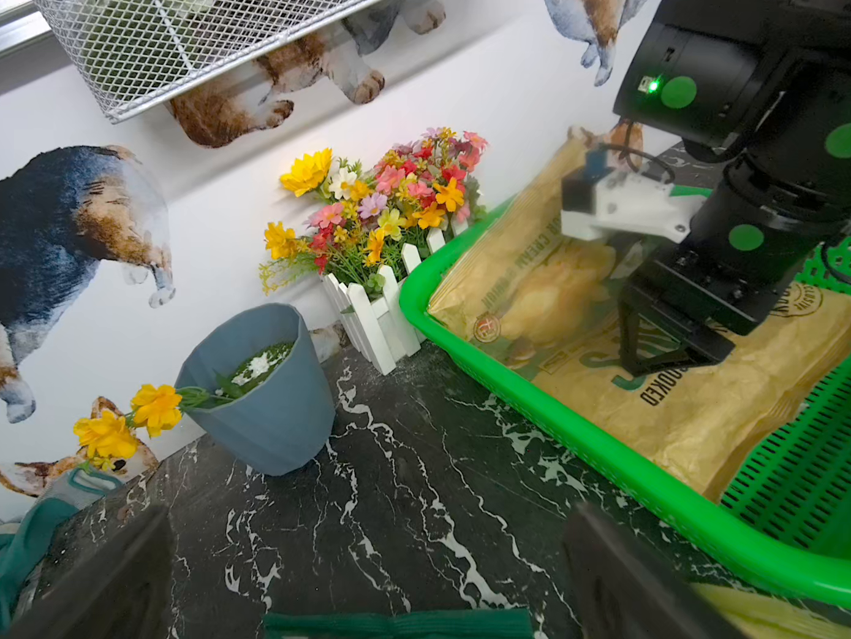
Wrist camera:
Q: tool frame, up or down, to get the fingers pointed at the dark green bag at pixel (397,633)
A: Down
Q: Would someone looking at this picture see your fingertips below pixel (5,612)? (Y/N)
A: N
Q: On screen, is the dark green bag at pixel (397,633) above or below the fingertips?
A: Below
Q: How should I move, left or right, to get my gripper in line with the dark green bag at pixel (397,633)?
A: Right
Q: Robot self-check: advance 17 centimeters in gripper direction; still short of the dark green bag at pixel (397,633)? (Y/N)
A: N
